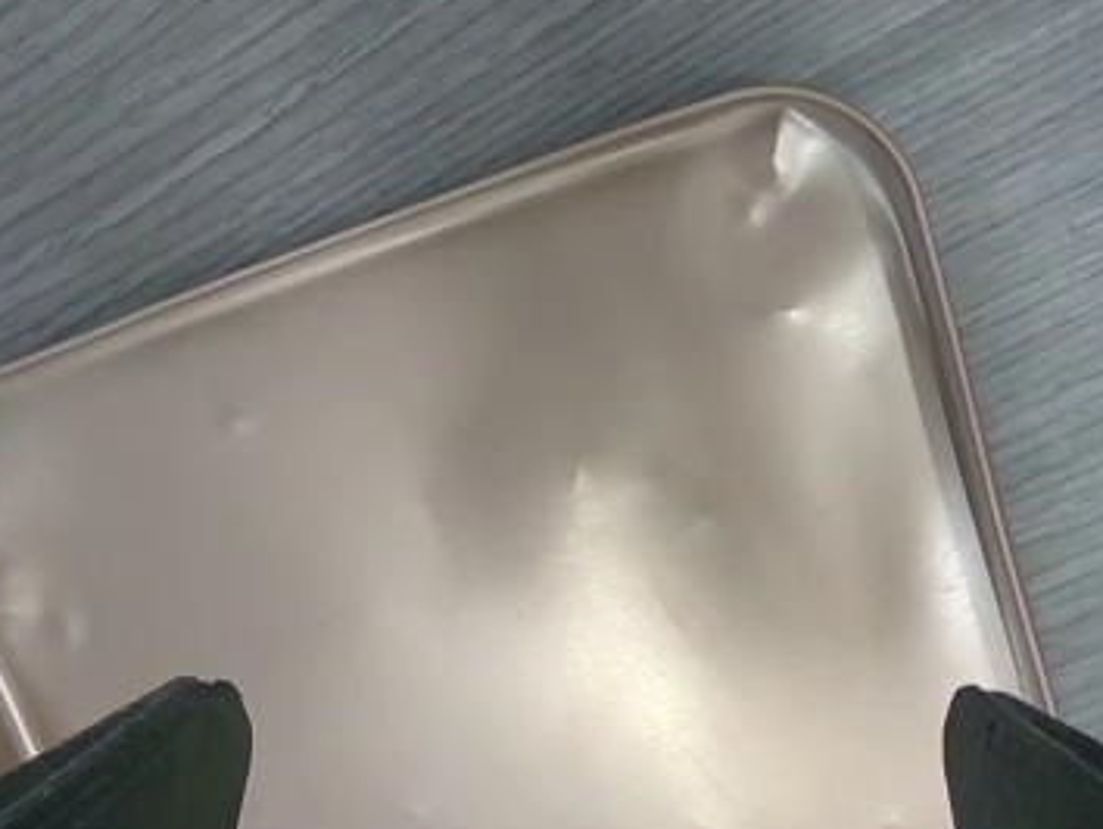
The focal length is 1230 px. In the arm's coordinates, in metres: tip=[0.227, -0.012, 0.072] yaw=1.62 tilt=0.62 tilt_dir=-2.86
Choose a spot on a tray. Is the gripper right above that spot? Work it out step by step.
Tray: pixel (565, 503)
Where the gripper would land: (651, 571)
Gap right in the picture ≈ -0.014 m
Gap up in the picture ≈ 0.012 m
Picture right, in the arm's axes = (cos(yaw), sin(yaw)) = (cos(1.62), sin(1.62)) = (-0.049, 0.999)
Picture up, in the arm's axes = (-sin(yaw), cos(yaw)) = (-0.999, -0.049)
Move = gap right × picture right + gap up × picture up = -0.014 × (-0.049, 0.999) + 0.012 × (-0.999, -0.049) = (-0.011, -0.015) m
Target = tip + move = (0.227, -0.012) + (-0.011, -0.015) = (0.216, -0.027) m
Length of the move = √((-0.011)² + (-0.015)²) = 0.019 m
Lined up (within 0.02 m)? 0.019 < 0.02, so yes
